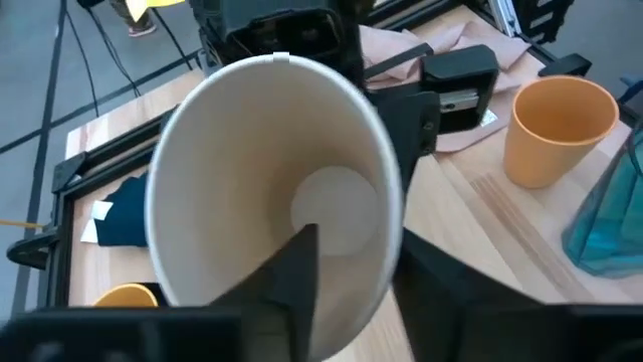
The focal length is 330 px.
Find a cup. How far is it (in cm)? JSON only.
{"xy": [566, 110], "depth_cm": 31.9}
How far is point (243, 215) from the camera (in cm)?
14.7
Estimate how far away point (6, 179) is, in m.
2.169
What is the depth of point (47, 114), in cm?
242.7
